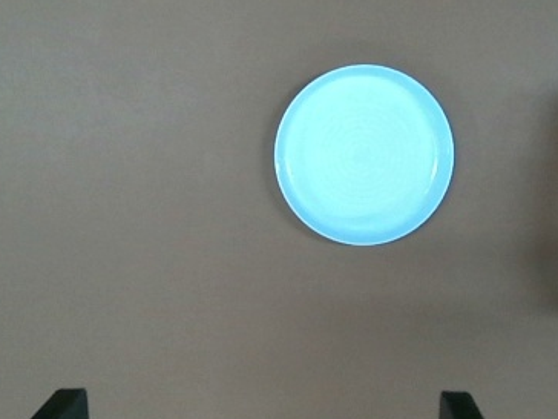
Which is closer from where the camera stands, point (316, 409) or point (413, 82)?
point (413, 82)

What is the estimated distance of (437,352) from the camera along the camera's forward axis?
0.646 meters

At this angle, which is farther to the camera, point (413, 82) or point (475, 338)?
point (475, 338)

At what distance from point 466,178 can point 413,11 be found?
0.186m

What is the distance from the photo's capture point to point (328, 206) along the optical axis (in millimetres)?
627

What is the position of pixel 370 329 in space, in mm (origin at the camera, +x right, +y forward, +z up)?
(99, 644, -129)

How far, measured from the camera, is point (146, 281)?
0.638 metres

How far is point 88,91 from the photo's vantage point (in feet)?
2.042

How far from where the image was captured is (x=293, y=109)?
607 mm

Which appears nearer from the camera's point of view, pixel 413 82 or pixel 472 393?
pixel 413 82

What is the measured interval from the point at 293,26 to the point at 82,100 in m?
0.233

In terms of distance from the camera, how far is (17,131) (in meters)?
0.625

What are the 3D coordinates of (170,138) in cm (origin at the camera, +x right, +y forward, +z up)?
(-11.3, 62.7, 7.4)

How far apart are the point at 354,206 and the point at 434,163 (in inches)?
3.75

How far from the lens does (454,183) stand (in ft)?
2.073

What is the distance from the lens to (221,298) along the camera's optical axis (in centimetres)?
64.0

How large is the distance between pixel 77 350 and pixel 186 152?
24.2 cm

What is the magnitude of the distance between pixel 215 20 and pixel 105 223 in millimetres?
242

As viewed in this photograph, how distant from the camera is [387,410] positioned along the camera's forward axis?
2.135 ft

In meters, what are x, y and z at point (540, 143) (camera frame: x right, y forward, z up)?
(0.282, 0.629, 0.071)

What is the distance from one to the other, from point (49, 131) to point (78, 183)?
0.062 metres
